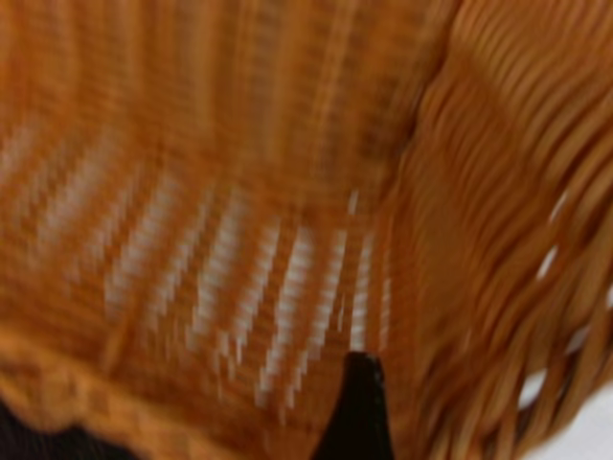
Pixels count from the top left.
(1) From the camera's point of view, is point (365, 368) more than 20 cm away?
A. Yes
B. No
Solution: B. No
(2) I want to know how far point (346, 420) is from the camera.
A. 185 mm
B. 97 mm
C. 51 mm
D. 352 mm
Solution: B. 97 mm
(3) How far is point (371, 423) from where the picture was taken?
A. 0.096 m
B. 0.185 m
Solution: A. 0.096 m
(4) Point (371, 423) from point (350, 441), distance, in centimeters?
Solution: 0.6 cm
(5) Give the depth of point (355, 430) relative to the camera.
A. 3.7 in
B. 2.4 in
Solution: A. 3.7 in
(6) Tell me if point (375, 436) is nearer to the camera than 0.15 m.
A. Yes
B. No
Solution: A. Yes
